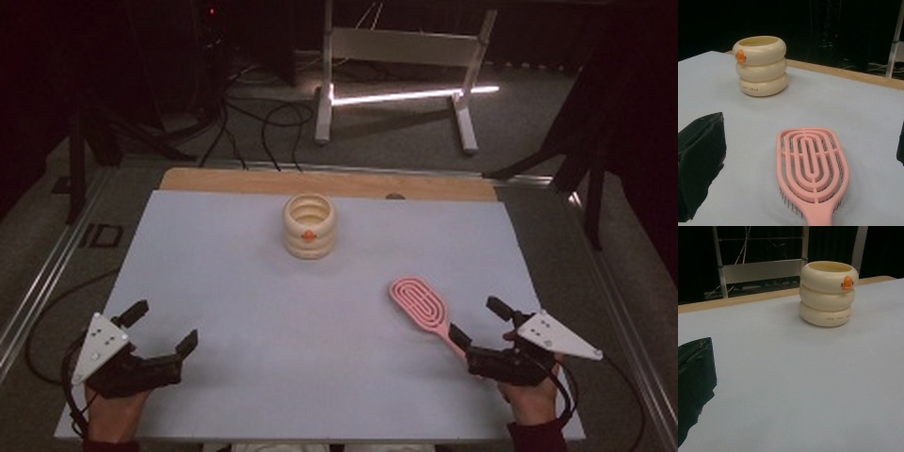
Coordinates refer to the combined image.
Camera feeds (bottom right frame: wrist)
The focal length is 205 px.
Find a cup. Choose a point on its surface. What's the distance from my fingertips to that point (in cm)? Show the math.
Where the fingertips would meet: at (813, 352), depth: about 11.4 cm
Cup: at (828, 294), depth: about 34.1 cm
Forward = object depth - fingertip depth = 34.1 - 11.4 = 22.7 cm
Right of the fingertips: about 4.4 cm
Down from the fingertips: about -8.2 cm
Straight-line distance = sqrt(forward^2 + right^2 + down^2) = sqrt(22.7^2 + 4.4^2 + (-8.2)^2) = 24.5 cm
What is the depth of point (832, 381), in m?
0.261
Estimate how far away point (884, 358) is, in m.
0.305
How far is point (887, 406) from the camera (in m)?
0.230
